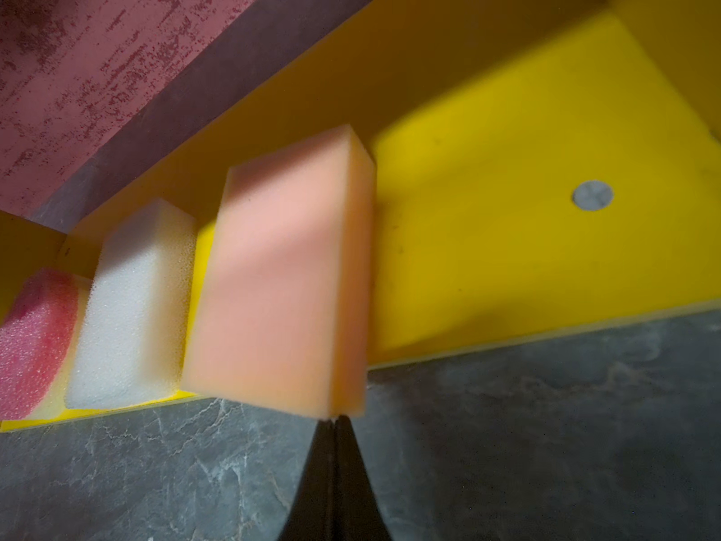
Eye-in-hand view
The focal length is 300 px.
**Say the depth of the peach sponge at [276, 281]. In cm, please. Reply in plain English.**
Estimated at 11.0 centimetres.

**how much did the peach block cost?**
Can't tell from the photo

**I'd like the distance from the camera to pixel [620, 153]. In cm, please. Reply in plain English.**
Depth: 10.3 centimetres.

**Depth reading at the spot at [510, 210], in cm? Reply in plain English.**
Maybe 11.1 centimetres.

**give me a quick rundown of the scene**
Three sponges sit in a row in a yellow tray or box: a pinkish-red one, a white one and a peach one. The dark gripper tips are at the bottom, right by the peach one. Around the yellow part there's a grey marbled surface and a worn pinkish-red surface.

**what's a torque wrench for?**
It tightens a bolt or nut to a set torque so it isn't too loose or too tight.

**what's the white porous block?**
A sponge

